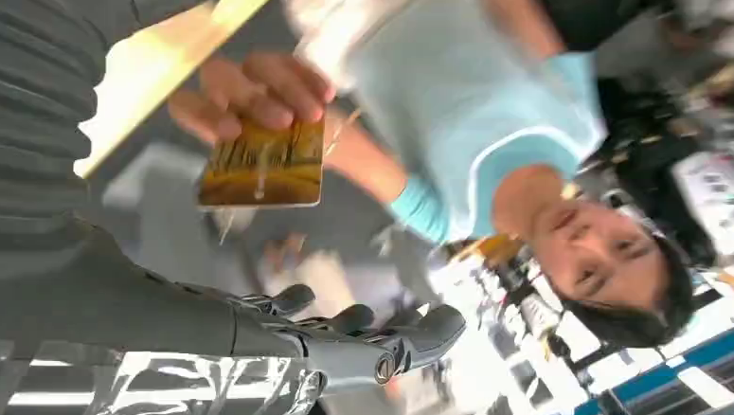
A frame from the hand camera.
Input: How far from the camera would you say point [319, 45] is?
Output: I'd estimate 80.4 cm.
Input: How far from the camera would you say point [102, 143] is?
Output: I'd estimate 53.9 cm.
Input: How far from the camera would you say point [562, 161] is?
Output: I'd estimate 68.0 cm.
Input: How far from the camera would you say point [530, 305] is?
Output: I'd estimate 375.4 cm.
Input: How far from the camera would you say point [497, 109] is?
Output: I'd estimate 67.5 cm.
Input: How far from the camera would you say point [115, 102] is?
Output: I'd estimate 50.6 cm.
